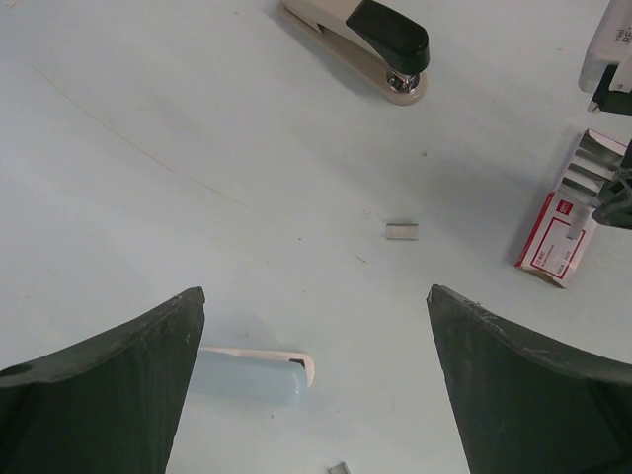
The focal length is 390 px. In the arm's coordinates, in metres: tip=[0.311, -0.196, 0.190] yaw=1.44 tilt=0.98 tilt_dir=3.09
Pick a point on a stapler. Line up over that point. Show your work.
Stapler: at (371, 37)
Where the gripper would land: (340, 280)
Gap right in the image ≈ 0.028 m
Gap up in the image ≈ 0.180 m
Image right, in the arm's axes = (cos(yaw), sin(yaw)) = (cos(1.44), sin(1.44)) = (0.130, 0.991)
Image up, in the arm's axes = (-sin(yaw), cos(yaw)) = (-0.991, 0.130)
Move = gap right × image right + gap up × image up = 0.028 × (0.130, 0.991) + 0.180 × (-0.991, 0.130) = (-0.175, 0.051) m
Target = tip + move = (0.311, -0.196) + (-0.175, 0.051) = (0.136, -0.145) m
Length of the move = √((-0.175)² + 0.051²) = 0.182 m
Lined up before the move (within 0.02 m)? 0.182 ≥ 0.02, so no
